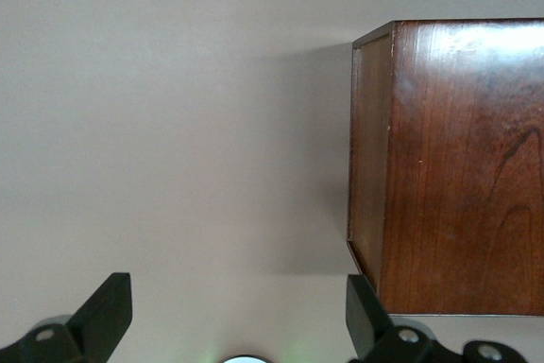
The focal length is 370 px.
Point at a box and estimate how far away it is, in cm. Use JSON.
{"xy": [467, 162], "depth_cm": 40.3}
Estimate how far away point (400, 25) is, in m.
0.378
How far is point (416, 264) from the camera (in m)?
0.428
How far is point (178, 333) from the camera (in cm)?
69.8
